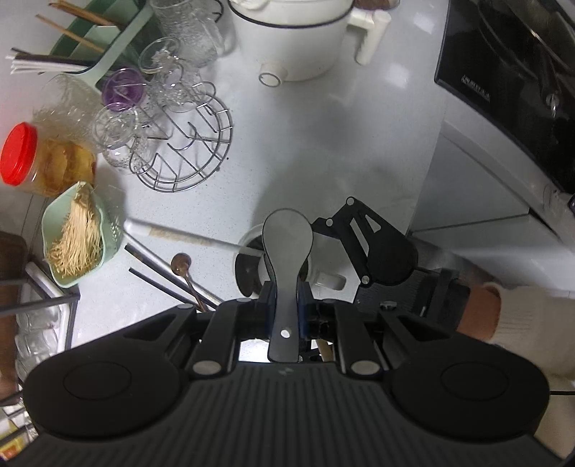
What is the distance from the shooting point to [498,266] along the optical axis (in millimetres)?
873

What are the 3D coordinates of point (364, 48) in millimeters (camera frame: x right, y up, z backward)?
(120, 272, -339)

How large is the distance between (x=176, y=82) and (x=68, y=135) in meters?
0.190

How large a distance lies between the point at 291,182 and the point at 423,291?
0.257m

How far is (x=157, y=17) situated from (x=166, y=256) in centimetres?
35.4

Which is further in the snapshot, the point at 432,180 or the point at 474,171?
the point at 432,180

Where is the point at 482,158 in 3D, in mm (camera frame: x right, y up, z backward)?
(374, 128, -406)

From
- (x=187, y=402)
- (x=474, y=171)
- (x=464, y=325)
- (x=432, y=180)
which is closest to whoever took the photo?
(x=187, y=402)

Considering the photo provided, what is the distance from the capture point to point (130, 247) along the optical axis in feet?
1.189

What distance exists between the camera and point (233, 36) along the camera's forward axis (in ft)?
1.303

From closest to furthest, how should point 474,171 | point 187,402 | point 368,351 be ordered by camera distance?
1. point 187,402
2. point 368,351
3. point 474,171

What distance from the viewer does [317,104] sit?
38.3 cm

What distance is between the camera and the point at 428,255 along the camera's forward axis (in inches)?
44.09

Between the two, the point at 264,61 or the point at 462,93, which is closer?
the point at 264,61

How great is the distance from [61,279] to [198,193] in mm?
265

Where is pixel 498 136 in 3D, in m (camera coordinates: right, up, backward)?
(0.410, 0.173, -0.381)

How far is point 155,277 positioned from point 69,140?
0.262 m

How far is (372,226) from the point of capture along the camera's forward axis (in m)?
0.246

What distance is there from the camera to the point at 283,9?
0.225 meters

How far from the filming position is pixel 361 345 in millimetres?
68

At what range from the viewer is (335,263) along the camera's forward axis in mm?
351

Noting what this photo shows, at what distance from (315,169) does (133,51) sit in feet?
1.095

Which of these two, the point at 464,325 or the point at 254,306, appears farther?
the point at 464,325
